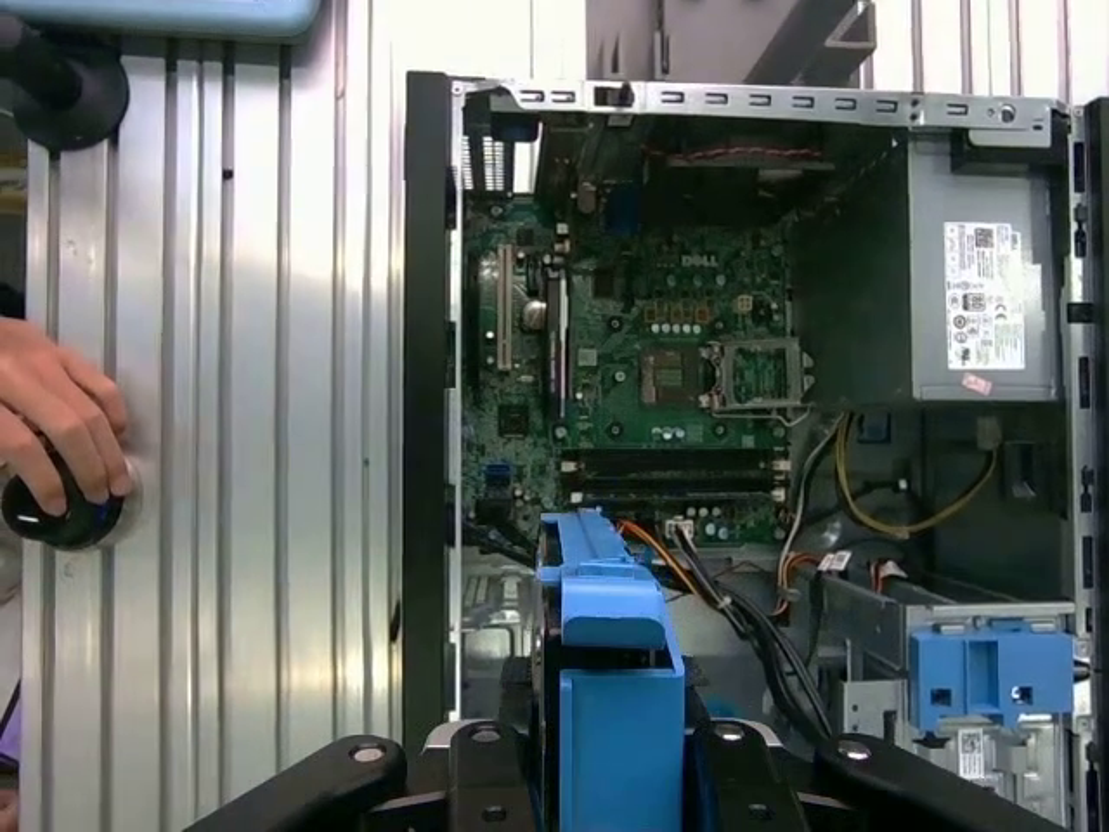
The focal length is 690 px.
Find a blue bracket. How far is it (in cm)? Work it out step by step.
Pixel: (621, 718)
Edge pixels: (560, 676), (681, 666)
Apparent span = sqrt((681 - 560)^2 + (676 - 666)^2) = 121 px
Physical span ≈ 2.2 cm
Distance = focal length * physical span / apparent span = 690 * 2.2 / 121 = 12.5 cm
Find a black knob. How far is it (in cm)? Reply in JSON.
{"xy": [87, 520], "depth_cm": 44.1}
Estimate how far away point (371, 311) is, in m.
0.497
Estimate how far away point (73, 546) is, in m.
0.451
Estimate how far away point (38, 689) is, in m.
0.470
